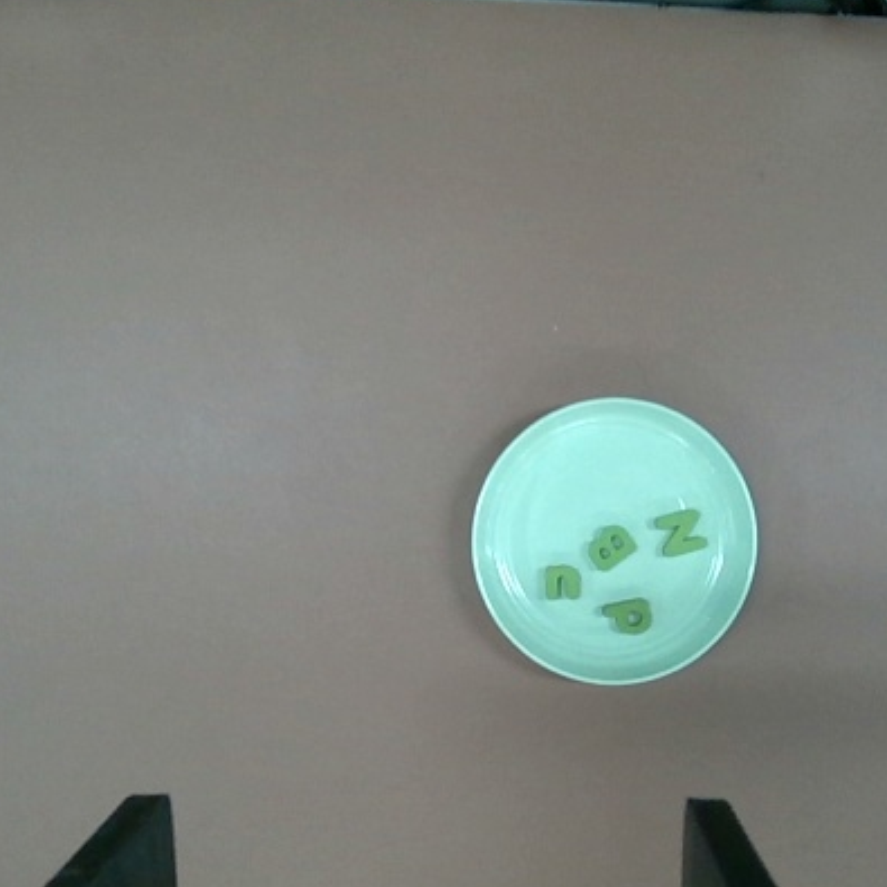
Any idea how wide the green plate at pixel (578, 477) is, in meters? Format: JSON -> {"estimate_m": 0.200}
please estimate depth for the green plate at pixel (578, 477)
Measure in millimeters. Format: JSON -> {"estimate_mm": 625}
